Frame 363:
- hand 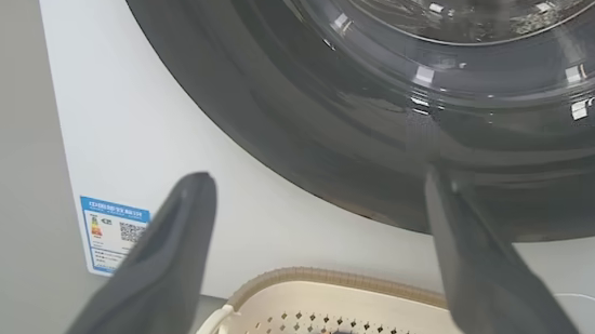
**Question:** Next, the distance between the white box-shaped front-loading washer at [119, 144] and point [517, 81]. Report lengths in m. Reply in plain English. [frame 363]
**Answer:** Measured point to point, the white box-shaped front-loading washer at [119, 144] and point [517, 81] are 0.311 m apart.

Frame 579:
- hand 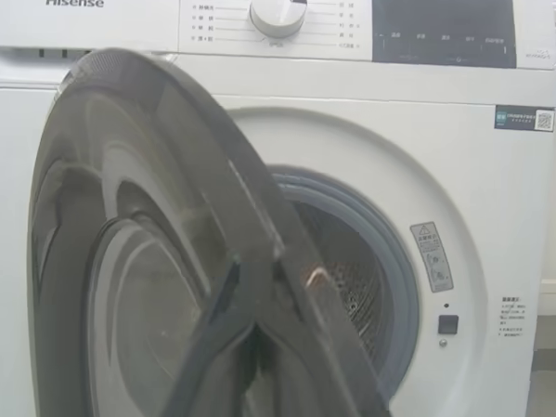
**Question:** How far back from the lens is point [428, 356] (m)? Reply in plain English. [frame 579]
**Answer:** The distance between the lens and point [428, 356] is 0.508 m.

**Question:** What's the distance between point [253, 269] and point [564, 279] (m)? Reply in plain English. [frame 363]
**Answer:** The Euclidean distance from point [253, 269] to point [564, 279] measures 0.279 m.

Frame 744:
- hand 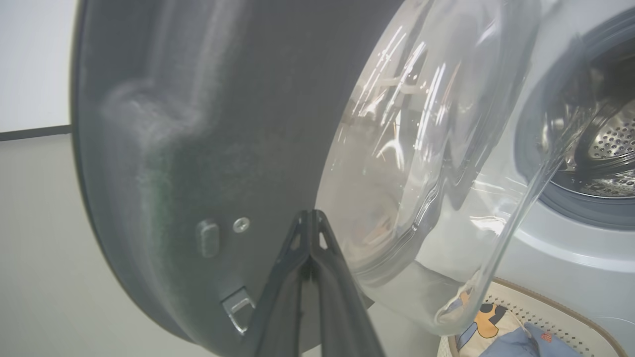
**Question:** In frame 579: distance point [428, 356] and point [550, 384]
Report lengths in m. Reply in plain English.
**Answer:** Measured point to point, point [428, 356] and point [550, 384] are 0.910 m apart.

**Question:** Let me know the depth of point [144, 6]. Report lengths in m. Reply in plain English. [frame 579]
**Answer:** The estimated depth of point [144, 6] from the camera is 0.408 m.

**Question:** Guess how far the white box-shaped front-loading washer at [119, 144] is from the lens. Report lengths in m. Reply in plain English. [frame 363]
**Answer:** Relative to the camera, the white box-shaped front-loading washer at [119, 144] sits at a depth of 0.445 m.

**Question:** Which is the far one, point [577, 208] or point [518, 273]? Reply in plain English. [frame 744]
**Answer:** Of the pair point [577, 208] and point [518, 273], the one farther out is point [518, 273].

